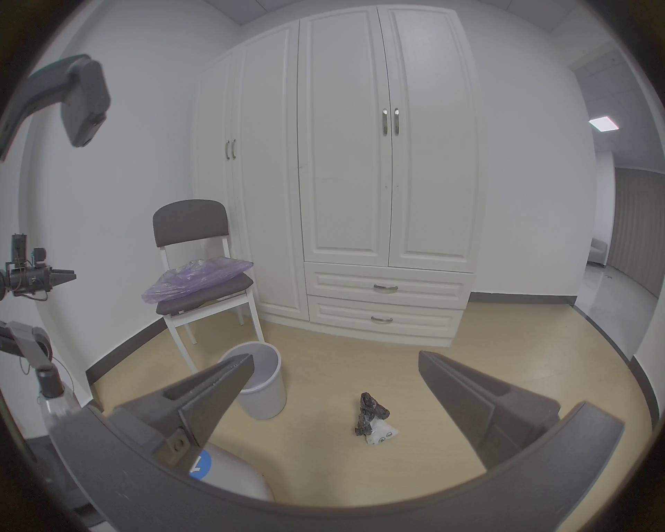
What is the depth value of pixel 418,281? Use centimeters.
About 74.5 cm.
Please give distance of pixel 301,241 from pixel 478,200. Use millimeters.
About 791 mm.
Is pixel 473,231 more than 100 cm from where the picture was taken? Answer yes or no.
No.
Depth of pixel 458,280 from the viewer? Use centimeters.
About 68.8 cm.
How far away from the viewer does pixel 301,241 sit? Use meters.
About 0.845 m.
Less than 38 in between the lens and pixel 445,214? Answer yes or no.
Yes.
